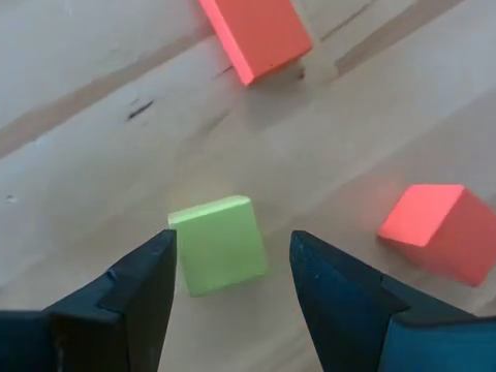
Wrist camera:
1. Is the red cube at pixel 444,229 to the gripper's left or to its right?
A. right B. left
A
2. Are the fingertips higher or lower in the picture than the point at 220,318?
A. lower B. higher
B
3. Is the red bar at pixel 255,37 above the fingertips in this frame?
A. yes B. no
A
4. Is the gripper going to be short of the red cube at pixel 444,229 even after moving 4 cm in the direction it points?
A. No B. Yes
A
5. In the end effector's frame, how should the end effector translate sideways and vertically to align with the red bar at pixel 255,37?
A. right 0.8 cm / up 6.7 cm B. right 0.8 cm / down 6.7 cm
A
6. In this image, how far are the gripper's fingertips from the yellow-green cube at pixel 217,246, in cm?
1.1 cm
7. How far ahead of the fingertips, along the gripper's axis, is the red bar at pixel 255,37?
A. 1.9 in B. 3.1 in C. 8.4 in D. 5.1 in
A
